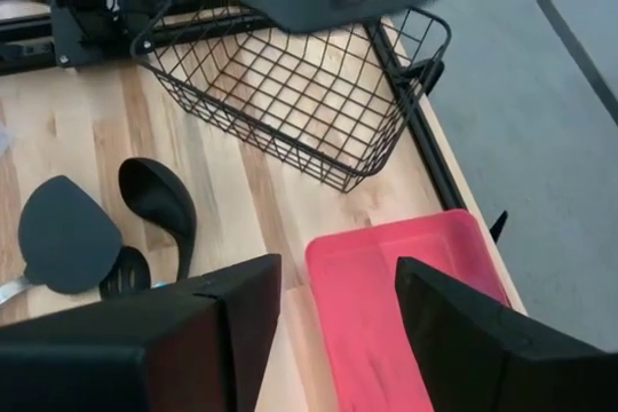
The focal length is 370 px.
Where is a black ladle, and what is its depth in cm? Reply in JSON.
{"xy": [156, 195], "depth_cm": 40.8}
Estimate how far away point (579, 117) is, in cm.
159.9
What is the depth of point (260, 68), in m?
0.519
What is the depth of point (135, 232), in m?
0.431
